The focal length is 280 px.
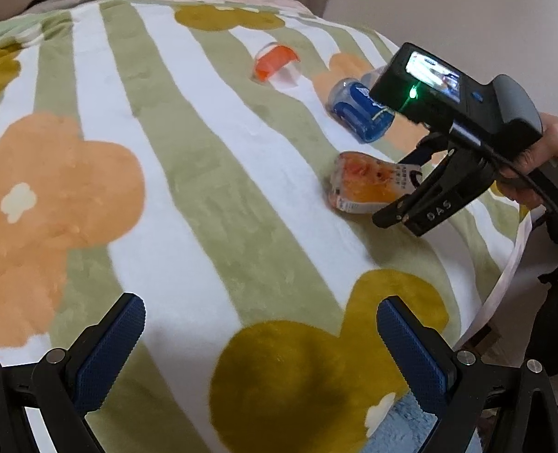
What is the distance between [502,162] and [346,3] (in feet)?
3.765

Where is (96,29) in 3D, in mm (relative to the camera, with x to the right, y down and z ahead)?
(-344, -382, 361)

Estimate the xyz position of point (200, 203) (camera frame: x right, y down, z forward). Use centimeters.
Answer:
(-7.0, -2.1, 24.4)

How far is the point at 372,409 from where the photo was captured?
192 mm

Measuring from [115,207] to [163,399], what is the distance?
0.535ft

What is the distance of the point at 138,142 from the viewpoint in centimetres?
26.9

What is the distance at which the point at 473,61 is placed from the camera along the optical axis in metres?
0.608

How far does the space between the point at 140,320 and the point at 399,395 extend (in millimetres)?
225

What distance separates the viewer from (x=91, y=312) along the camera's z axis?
164 mm

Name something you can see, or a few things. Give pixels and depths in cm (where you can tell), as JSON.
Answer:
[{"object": "blue cup", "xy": [359, 113], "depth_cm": 35.8}, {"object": "orange-printed cup", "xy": [371, 187], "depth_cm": 26.2}, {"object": "orange-and-clear cup", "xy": [276, 65]}]

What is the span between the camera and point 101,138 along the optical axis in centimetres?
25.9

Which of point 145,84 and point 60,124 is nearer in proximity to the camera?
point 60,124

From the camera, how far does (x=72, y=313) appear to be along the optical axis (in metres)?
0.158

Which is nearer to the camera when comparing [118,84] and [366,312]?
[366,312]

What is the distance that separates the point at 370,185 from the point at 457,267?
0.154 m

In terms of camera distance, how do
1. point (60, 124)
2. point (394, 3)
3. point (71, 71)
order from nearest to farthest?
point (60, 124), point (71, 71), point (394, 3)

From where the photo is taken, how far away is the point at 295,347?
0.643 feet

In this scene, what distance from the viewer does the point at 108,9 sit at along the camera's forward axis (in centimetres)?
39.1
